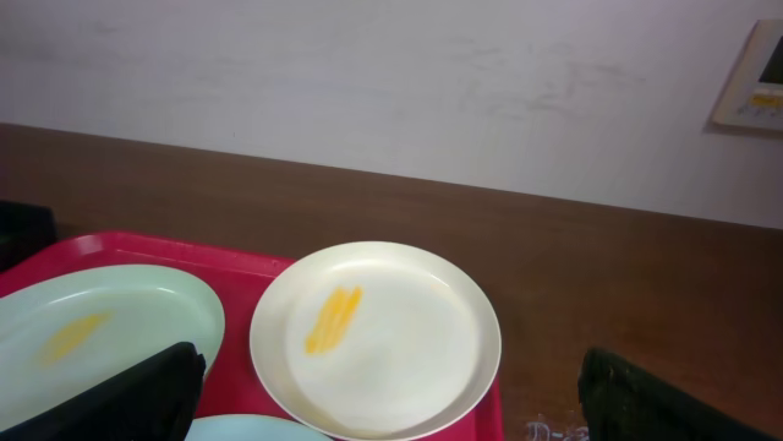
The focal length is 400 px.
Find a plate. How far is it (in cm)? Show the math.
Position in the image: (376, 330)
Endpoints: (251, 341), (499, 341)
Span in pixels = 499 - 251 = 248 px
Physical span ~ 18.3 cm
Depth = focal length * physical span / span in pixels = 400 * 18.3 / 248 = 29.5 cm
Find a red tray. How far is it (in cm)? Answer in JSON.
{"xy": [235, 271], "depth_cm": 38.2}
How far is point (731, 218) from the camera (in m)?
0.591
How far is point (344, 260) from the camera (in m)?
0.365
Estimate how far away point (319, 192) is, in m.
0.553
